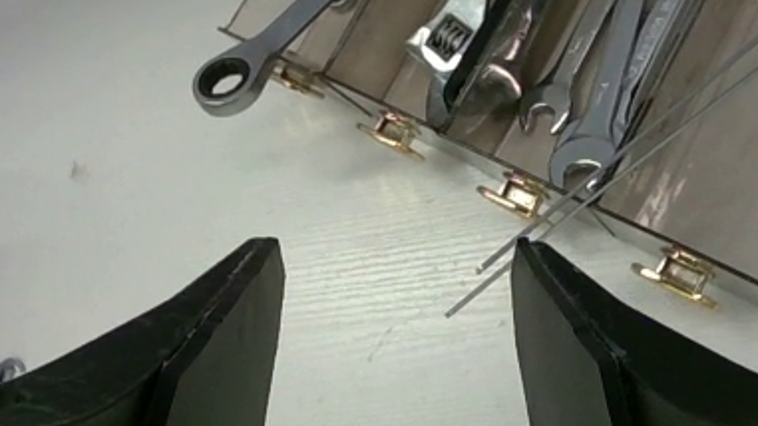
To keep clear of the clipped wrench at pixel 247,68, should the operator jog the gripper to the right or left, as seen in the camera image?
right
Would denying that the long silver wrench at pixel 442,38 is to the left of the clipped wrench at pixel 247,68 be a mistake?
no
